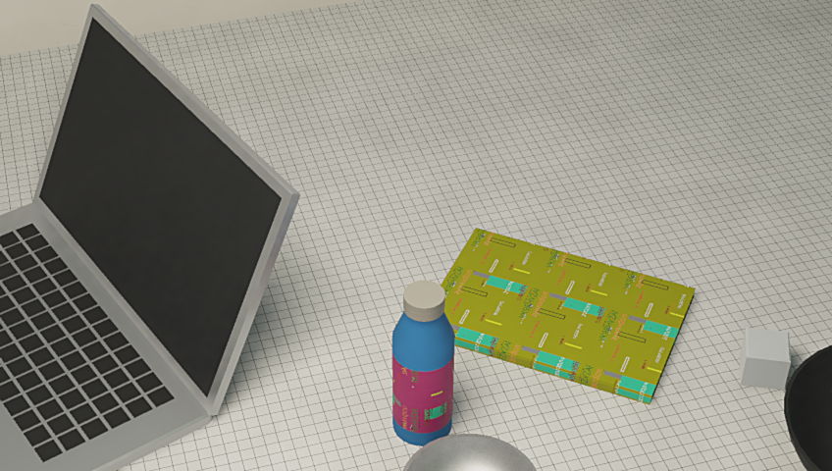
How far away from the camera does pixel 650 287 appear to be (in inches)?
47.54

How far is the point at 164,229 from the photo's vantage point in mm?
1131

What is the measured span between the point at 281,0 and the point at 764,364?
27.96 inches

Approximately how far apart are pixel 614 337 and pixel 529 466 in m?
0.173

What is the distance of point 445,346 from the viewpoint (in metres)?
1.023

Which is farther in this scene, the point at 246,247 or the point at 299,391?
the point at 299,391

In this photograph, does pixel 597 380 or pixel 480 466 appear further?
pixel 597 380

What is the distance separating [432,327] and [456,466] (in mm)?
118

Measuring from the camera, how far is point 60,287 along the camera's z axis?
1.199 meters

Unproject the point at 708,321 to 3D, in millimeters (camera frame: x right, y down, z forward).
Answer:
(248, 73, 1189)

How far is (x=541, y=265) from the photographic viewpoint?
122.8 centimetres

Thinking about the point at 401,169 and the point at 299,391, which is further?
the point at 401,169

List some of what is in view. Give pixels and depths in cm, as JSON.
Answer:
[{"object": "bottle", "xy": [423, 366], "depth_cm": 102.4}, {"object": "laptop", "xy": [130, 265], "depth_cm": 116.8}]

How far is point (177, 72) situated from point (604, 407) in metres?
0.618

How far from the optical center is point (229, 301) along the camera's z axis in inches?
42.06

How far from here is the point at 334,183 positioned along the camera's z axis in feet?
4.359

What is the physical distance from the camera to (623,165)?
4.441 feet

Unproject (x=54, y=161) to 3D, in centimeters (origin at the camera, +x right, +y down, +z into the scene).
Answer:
(-32.3, -6.6, 125.7)
